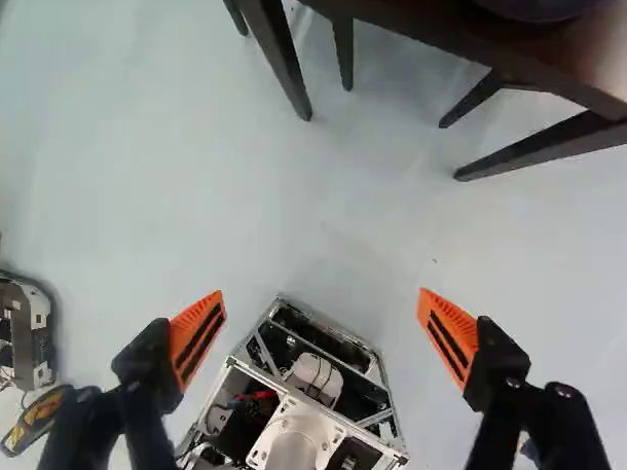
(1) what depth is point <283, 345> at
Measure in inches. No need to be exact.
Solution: Close to 31 in.
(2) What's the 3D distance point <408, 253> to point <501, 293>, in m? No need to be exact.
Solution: Roughly 0.43 m in a straight line.
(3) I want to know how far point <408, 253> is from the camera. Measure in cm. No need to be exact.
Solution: Roughly 106 cm from the viewpoint.
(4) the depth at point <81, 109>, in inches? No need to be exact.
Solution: The camera is 46 in from point <81, 109>.
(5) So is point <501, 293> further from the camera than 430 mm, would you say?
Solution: Yes
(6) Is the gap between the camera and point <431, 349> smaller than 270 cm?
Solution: Yes
